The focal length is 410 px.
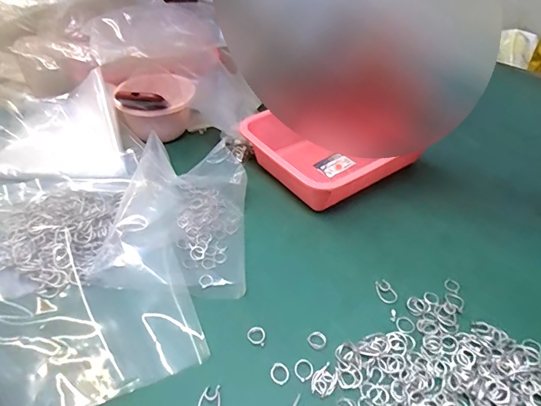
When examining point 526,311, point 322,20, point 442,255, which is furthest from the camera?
point 322,20

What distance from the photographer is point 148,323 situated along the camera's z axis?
1.602ft

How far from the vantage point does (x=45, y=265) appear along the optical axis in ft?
1.739

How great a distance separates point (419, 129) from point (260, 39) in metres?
0.405

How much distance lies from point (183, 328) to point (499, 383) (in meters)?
0.350

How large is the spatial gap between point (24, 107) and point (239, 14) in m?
0.510

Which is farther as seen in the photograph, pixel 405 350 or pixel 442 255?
pixel 442 255

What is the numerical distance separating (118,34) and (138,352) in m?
0.530

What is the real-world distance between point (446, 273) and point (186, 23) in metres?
0.641

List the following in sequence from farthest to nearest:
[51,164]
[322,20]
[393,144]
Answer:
[322,20] → [393,144] → [51,164]

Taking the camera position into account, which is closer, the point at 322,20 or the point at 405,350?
the point at 405,350

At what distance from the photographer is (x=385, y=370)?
461mm

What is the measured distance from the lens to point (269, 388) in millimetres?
446

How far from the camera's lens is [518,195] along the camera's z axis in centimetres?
71.5

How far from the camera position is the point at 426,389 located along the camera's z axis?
1.465 feet

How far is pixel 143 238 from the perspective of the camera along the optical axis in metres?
0.508

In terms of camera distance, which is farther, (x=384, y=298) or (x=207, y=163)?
(x=207, y=163)

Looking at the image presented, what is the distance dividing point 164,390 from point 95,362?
0.287ft

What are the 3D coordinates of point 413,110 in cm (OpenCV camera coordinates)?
(25.6, -16.7, 76.4)

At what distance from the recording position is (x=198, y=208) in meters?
0.639

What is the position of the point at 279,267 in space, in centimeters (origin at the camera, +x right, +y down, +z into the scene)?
(1.1, 8.6, 55.9)

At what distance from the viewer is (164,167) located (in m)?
0.637

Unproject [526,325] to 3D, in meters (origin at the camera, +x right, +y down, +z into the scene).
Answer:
(0.307, 0.147, 0.519)
